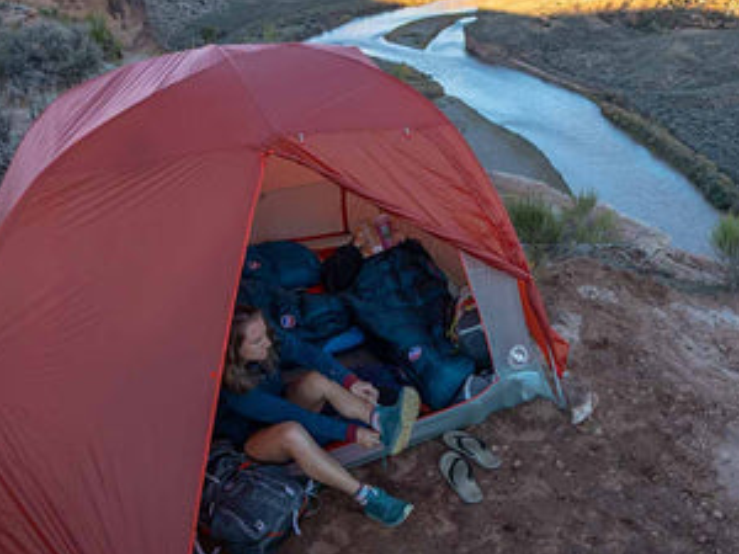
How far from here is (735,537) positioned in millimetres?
3364

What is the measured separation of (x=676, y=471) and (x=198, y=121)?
3782 millimetres

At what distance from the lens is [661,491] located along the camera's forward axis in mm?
3745

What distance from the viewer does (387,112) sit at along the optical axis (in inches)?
177

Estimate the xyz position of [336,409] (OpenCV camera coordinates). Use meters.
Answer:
(-0.17, 0.83, 4.10)

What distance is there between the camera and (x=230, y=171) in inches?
150

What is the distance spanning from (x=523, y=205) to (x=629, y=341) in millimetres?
3388

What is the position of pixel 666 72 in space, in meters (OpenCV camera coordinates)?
(18.31, -12.66, 35.32)

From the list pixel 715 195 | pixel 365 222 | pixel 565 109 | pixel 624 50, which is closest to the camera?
pixel 365 222

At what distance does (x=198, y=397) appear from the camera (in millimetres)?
3340

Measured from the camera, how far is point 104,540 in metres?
3.24

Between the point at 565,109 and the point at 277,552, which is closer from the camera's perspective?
the point at 277,552

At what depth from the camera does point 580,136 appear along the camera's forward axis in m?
29.1

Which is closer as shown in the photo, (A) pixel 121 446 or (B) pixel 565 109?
(A) pixel 121 446

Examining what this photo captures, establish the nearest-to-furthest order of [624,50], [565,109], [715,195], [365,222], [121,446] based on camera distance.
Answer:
1. [121,446]
2. [365,222]
3. [715,195]
4. [565,109]
5. [624,50]

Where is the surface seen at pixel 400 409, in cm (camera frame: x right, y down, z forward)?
(22, 81, 390)

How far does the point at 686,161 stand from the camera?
23.7 meters

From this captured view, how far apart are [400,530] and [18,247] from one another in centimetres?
262

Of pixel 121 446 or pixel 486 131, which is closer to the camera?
pixel 121 446

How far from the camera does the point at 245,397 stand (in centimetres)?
380

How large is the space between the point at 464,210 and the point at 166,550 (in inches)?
104

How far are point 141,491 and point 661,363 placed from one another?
397 centimetres

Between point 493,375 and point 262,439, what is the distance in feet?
5.36
